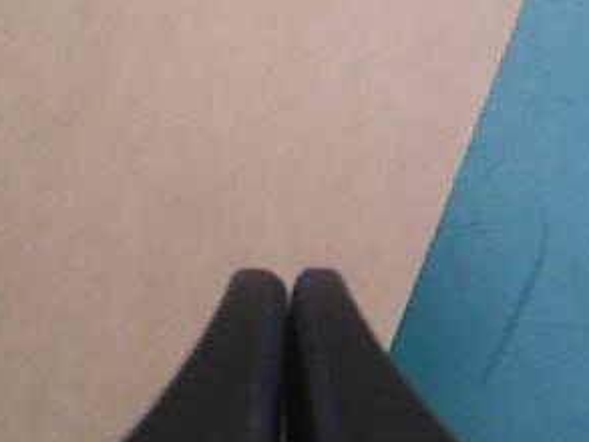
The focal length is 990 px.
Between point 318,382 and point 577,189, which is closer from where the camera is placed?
point 318,382

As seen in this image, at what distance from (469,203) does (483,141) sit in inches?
0.70

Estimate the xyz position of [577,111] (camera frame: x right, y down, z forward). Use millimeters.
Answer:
(79, -31, 278)

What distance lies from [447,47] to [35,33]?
0.119 metres

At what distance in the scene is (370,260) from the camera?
280 millimetres

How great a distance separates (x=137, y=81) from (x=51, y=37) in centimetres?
2.9

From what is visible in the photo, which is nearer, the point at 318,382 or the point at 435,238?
the point at 318,382

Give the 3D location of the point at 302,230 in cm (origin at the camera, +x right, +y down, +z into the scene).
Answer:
(0.2, 0.2, 28.0)

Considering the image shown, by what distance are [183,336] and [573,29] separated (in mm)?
139

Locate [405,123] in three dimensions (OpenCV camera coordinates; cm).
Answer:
(3.1, -2.7, 27.9)

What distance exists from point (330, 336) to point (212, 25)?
193 mm

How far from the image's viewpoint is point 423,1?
0.279 meters

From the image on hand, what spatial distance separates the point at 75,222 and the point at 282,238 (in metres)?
0.059

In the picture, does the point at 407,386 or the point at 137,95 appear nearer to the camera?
the point at 407,386

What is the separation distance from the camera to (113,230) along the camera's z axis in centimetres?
28.3

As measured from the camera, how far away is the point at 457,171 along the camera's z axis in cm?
27.9

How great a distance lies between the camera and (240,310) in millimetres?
107

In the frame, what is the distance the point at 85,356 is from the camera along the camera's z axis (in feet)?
0.928

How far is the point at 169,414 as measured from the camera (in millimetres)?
88

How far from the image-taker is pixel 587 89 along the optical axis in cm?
27.7

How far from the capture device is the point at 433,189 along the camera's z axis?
0.914 ft
